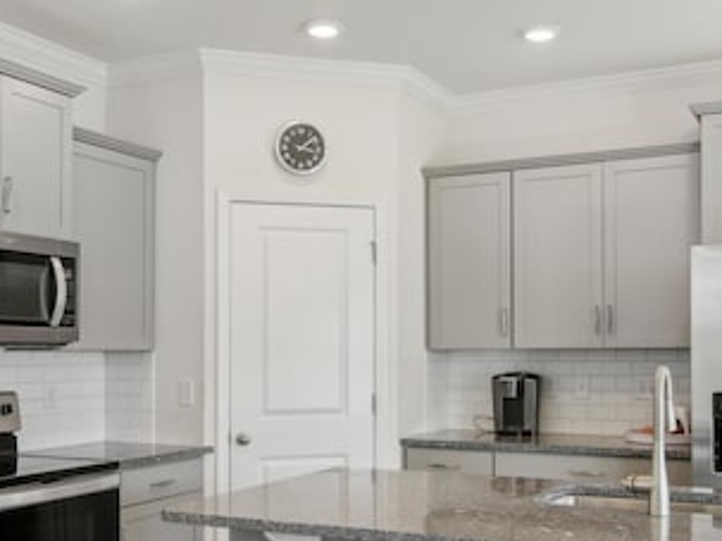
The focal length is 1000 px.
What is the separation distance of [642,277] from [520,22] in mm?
1345

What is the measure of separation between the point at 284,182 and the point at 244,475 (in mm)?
1418

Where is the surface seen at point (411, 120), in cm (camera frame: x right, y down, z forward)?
(26, -77, 519)

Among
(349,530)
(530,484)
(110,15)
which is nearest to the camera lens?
(349,530)

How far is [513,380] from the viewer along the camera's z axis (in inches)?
201

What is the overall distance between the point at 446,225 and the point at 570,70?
3.27 feet

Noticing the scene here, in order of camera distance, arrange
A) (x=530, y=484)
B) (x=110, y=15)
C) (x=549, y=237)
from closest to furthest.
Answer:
(x=530, y=484) → (x=110, y=15) → (x=549, y=237)

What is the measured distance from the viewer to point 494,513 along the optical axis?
2.65m

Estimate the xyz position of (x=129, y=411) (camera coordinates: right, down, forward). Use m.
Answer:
(-1.12, 0.68, 4.82)

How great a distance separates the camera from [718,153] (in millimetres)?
4466

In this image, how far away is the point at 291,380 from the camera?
15.8 ft

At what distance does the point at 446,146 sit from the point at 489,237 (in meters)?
0.72

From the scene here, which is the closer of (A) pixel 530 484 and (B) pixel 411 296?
(A) pixel 530 484

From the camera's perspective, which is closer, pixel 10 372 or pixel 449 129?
pixel 10 372

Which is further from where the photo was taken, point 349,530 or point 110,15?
point 110,15

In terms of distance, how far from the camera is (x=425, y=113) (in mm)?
5372

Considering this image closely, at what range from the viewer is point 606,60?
16.1 ft

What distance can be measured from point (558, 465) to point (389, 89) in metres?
2.01

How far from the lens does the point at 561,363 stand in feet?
17.1

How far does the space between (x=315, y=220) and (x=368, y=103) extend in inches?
25.6

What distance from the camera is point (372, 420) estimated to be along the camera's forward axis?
193 inches

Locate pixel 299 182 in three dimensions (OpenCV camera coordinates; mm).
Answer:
(-301, -426, 4896)

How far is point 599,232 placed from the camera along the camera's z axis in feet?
16.0
